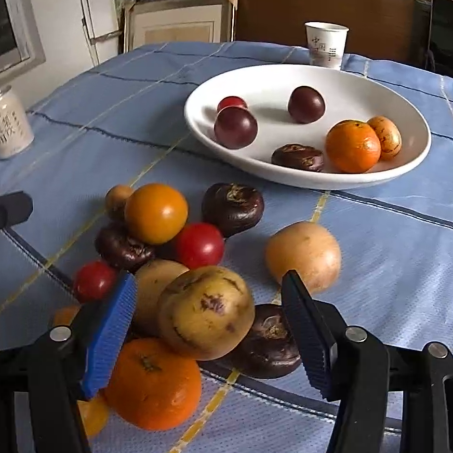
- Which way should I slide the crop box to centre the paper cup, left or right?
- Right.
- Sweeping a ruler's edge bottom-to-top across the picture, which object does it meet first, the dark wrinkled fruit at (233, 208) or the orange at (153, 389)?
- The orange.
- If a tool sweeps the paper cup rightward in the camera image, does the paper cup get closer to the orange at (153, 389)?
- No.
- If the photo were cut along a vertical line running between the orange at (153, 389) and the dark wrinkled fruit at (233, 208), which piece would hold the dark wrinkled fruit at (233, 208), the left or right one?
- Right.
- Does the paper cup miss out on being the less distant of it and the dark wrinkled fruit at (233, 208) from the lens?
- Yes.
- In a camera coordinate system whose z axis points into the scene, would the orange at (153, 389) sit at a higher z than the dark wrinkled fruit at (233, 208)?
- No.
